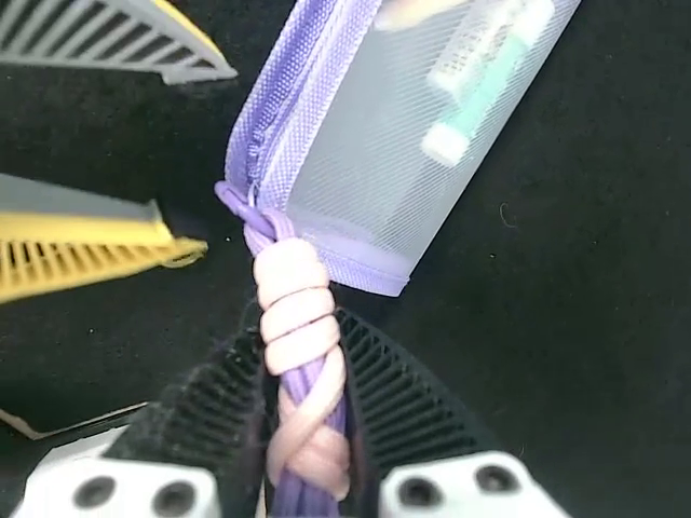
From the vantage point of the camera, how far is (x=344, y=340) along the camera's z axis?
0.112 metres

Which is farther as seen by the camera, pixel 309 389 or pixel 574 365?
pixel 574 365

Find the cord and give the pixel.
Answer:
(294, 313)

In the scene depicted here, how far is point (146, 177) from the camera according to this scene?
22.0cm

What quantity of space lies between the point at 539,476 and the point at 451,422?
0.225 metres

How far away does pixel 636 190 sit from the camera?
0.830ft

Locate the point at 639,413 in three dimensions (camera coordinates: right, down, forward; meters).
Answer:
(0.169, 0.091, 0.276)

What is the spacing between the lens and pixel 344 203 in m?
0.190

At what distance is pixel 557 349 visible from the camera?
0.262 m

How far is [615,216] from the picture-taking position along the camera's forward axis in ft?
0.832

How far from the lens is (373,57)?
19.0cm

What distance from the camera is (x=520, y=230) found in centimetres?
24.9

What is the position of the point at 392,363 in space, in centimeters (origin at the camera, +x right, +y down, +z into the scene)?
(1.1, 2.4, 10.4)

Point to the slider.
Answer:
(235, 196)

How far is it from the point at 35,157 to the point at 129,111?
1.76 inches

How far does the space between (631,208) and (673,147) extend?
1.49 inches

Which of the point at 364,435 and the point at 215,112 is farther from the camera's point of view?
the point at 215,112

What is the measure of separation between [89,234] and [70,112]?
0.131 m
